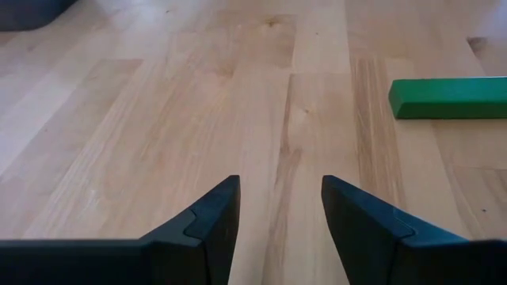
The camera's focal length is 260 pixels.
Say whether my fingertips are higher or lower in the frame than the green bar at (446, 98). Lower.
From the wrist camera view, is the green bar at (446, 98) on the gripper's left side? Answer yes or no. No.
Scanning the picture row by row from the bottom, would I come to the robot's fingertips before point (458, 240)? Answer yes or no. No.
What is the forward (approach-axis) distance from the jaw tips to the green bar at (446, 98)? ~2.4 inches.
